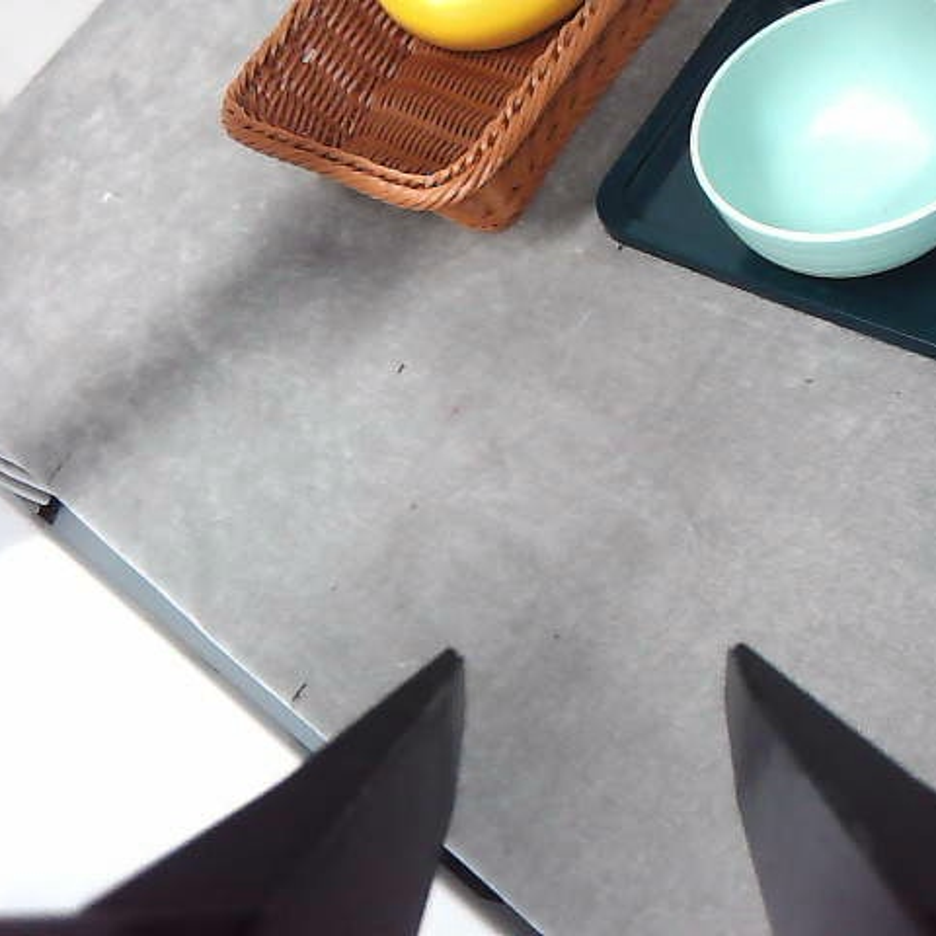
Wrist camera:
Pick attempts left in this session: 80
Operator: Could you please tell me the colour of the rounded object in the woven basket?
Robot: The rounded object in the basket is yellow.
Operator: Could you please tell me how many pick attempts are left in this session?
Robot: 80 pick attempts
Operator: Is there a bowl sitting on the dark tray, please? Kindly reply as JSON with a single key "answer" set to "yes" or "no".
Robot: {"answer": "yes"}
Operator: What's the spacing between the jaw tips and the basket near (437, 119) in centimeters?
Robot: 43.6 cm
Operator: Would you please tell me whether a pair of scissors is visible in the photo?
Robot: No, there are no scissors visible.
